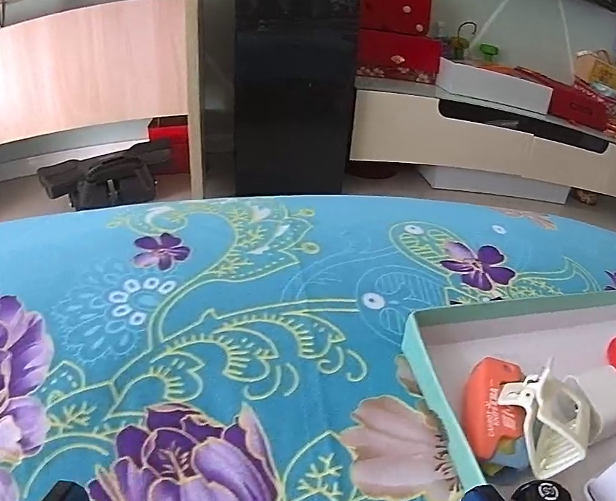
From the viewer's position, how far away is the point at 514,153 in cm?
139.2

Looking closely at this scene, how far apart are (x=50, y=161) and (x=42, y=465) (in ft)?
5.129

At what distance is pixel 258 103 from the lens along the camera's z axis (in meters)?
1.169

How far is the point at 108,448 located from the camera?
189 mm

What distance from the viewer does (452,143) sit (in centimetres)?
134.9

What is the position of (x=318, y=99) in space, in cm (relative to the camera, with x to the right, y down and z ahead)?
(3.3, -42.5, 119.1)

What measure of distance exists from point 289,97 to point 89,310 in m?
1.025

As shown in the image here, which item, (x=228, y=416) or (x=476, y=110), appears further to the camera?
(x=476, y=110)

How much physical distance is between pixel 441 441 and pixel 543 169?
1.522 m

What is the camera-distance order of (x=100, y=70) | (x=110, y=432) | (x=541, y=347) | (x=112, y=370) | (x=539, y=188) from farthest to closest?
(x=539, y=188) → (x=100, y=70) → (x=541, y=347) → (x=112, y=370) → (x=110, y=432)

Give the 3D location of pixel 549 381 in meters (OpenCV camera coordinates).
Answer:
(0.123, 0.058, 0.192)

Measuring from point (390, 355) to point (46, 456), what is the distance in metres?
0.205

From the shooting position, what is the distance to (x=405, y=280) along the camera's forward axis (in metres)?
0.316

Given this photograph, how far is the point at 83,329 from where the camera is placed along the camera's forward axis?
25.1 centimetres

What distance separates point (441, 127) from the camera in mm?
1311

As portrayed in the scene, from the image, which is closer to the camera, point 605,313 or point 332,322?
point 332,322

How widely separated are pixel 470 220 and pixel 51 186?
110.3 cm

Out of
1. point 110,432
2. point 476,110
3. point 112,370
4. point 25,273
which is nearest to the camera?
point 110,432

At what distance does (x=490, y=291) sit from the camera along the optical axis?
0.319 m

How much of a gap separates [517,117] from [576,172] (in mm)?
367

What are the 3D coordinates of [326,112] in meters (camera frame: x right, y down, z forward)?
(0.055, -0.395, 1.214)

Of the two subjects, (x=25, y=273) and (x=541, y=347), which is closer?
(x=541, y=347)

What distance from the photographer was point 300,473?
0.191 m
